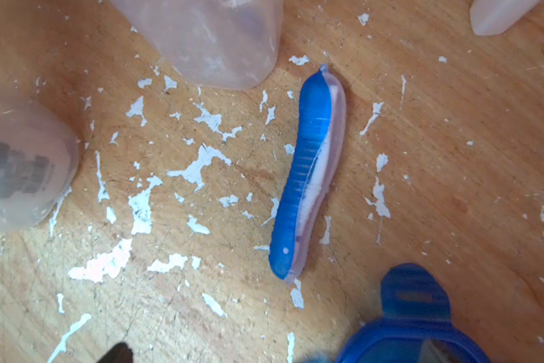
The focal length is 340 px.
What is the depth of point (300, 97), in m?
0.19
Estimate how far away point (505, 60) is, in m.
0.20
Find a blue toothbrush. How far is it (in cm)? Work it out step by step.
Pixel: (307, 172)
Opposite edges: (289, 170), (332, 179)
Span in pixels = sqrt((332 - 289)**2 + (179 - 170)**2) = 44 px
True span ~ 2.3 cm
Depth = focal length * true span / span in pixels = 340 * 2.3 / 44 = 17.8 cm
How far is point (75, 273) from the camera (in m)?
0.19
